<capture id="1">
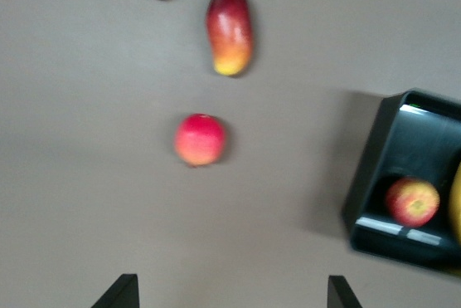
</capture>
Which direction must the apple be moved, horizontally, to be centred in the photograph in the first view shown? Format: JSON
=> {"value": "left"}
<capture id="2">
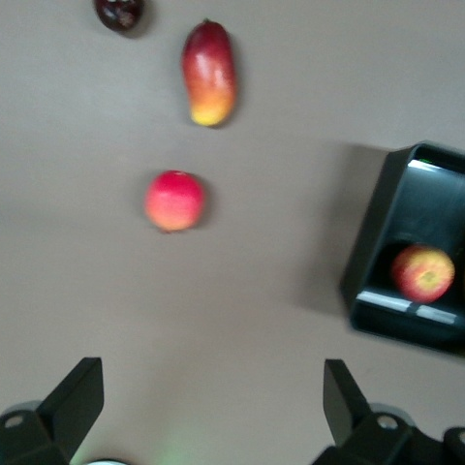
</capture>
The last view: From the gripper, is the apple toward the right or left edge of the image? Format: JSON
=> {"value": "right"}
